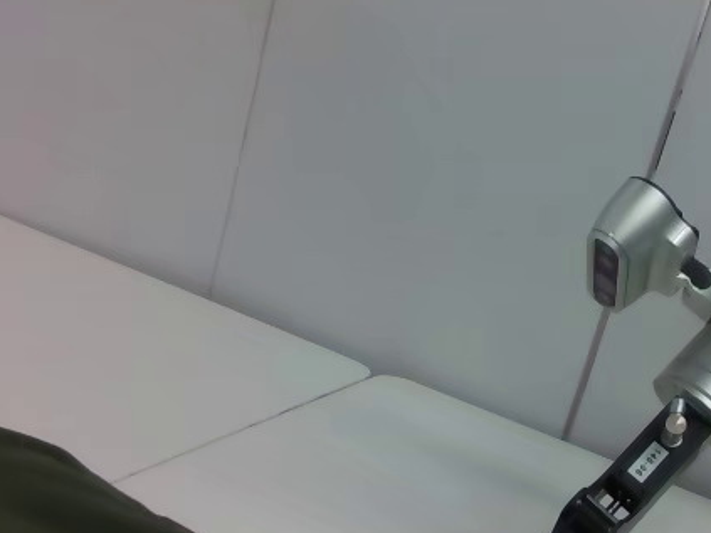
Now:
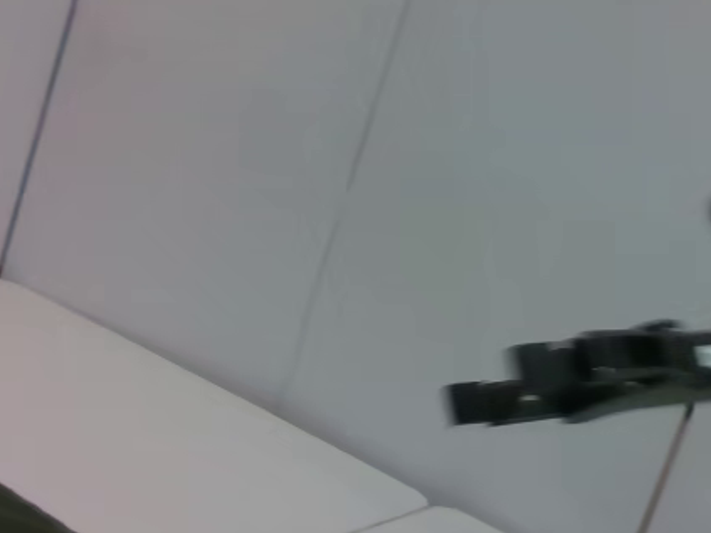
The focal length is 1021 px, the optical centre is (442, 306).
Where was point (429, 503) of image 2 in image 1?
[372, 373]
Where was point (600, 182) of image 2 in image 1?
[520, 30]
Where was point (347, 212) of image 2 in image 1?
[260, 83]
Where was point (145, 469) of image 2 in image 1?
[75, 362]
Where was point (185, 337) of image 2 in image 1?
[106, 227]
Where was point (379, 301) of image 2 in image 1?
[302, 174]
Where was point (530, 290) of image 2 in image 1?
[456, 149]
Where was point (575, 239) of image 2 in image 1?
[498, 93]
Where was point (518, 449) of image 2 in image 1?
[456, 312]
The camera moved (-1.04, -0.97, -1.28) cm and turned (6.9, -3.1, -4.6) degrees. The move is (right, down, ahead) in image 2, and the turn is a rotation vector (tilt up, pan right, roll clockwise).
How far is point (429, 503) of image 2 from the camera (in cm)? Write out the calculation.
Same point in image 1: (372, 373)
Lens distortion: small
Without the rotation = (372, 373) rotated by (-6.9, 3.1, 4.6) degrees = (417, 494)
Parallax in x = 417 - 429 = -12 px
Pixels from centre = 417 - 442 = -25 px
Depth = (focal length * move right - pixels from centre * move ahead) / parallax = (1021 * (-1.04) - (-25) * (-1.28)) / (-12) = (-1061.84 - 32) / (-12) = -1093.84 / (-12) = 91.2 cm
